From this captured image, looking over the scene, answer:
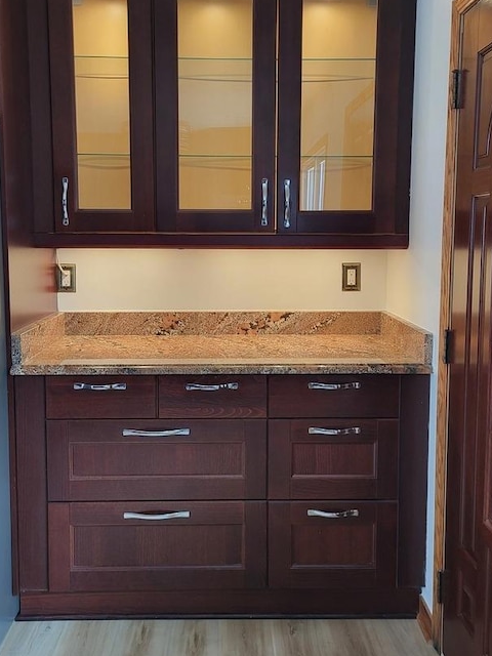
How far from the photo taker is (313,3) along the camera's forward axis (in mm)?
1989

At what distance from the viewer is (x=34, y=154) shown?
6.65 feet

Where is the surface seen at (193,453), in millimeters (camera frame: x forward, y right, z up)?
(1995, -197, -459)

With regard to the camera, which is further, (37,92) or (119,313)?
(119,313)

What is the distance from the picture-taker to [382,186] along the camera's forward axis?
6.99 ft

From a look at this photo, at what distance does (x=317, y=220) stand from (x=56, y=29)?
4.16 feet

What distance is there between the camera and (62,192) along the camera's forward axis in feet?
6.75

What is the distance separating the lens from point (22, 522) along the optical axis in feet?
6.49

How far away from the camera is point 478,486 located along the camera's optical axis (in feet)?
5.43

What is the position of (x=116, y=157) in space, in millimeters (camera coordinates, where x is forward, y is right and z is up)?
(2070, -523, 688)

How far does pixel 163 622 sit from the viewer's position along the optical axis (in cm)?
206

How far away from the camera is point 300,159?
2101mm

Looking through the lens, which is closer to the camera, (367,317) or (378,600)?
(378,600)

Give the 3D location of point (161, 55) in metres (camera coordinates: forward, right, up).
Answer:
(1.99, -0.33, 1.07)

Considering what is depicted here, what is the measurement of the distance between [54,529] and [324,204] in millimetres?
1620

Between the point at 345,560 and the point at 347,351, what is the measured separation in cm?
78

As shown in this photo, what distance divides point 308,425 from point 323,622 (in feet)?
2.44

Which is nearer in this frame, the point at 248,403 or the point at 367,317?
the point at 248,403

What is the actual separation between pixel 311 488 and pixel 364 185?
1.20 m

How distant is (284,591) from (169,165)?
66.9 inches

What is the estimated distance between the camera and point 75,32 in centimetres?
197
